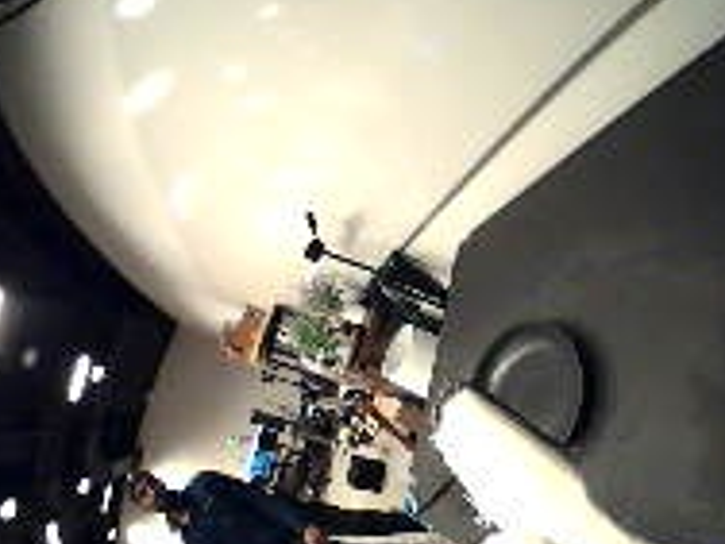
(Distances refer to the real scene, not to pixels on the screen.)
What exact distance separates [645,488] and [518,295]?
46.6 cm

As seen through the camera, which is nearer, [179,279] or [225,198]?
[225,198]

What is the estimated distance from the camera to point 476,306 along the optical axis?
2.512 feet

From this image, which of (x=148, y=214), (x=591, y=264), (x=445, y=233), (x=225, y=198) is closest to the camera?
(x=591, y=264)

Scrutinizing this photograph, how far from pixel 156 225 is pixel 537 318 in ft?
7.63

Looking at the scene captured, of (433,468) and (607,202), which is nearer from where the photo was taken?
(607,202)

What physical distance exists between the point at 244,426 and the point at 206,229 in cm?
482.1

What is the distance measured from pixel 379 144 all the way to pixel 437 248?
496 mm

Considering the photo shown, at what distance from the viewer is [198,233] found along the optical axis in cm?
178.5

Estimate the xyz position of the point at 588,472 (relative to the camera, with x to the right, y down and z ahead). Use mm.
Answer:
(297, 263, 271)

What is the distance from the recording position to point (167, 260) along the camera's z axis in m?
2.46

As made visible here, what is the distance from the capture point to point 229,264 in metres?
2.04

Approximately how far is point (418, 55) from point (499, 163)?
0.36 metres

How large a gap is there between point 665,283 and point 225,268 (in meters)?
2.34

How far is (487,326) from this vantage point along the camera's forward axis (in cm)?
67.5

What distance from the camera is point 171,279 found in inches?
118.73

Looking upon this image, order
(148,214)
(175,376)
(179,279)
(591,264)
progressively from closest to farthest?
(591,264)
(148,214)
(179,279)
(175,376)

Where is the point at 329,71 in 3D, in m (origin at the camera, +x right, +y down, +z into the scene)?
(-0.094, -0.514, 0.693)

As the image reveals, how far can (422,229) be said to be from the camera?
3.647ft

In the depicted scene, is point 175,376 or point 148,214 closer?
point 148,214

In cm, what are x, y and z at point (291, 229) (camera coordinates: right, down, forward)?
(-33.7, -20.3, 140.8)

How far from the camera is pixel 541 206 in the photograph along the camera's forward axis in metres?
0.66

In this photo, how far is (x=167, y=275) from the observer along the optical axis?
2930 millimetres
